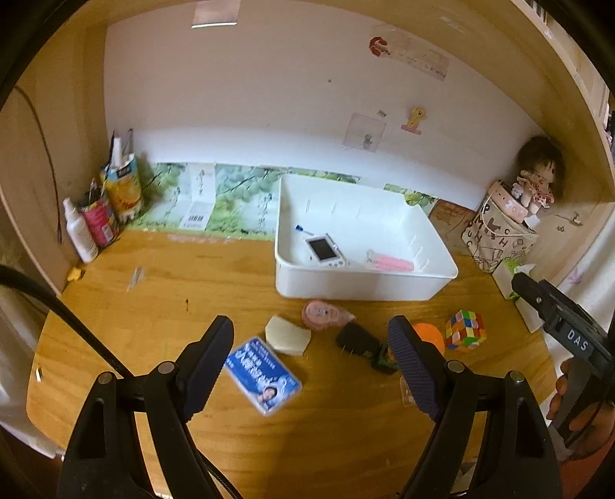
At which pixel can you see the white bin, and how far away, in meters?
(442, 280), 0.341 meters

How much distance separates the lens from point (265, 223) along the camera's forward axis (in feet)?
1.514

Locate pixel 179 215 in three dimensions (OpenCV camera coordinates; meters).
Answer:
(-0.264, -0.084, 0.431)

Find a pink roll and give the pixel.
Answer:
(390, 263)

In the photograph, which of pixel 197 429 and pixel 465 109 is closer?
pixel 197 429

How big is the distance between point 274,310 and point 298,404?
140 mm

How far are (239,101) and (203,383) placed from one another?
419 mm

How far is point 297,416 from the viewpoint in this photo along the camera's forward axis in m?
0.236

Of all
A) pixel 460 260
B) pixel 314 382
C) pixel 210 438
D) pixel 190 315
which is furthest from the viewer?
pixel 460 260

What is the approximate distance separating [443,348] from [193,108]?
579mm

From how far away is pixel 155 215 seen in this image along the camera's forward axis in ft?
1.376

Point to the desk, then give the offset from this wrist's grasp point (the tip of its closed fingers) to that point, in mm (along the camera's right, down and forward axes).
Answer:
(154, 292), offset (-237, 21, 176)

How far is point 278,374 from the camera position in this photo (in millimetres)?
240

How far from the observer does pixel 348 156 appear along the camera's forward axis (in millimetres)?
431

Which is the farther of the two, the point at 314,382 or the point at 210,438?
the point at 314,382

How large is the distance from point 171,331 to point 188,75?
419mm

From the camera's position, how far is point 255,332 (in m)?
0.305

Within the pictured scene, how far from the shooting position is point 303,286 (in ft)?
1.073

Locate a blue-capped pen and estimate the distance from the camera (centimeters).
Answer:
(301, 230), 46.1 centimeters

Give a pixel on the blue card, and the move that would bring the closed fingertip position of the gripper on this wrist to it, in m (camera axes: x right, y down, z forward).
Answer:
[263, 374], offset (-0.049, 0.097, 0.106)

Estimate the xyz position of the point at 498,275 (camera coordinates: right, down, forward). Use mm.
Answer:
(510, 52, 479)

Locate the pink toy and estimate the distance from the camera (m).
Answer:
(325, 313), 0.328 m

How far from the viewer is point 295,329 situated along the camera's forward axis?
29.4 centimetres
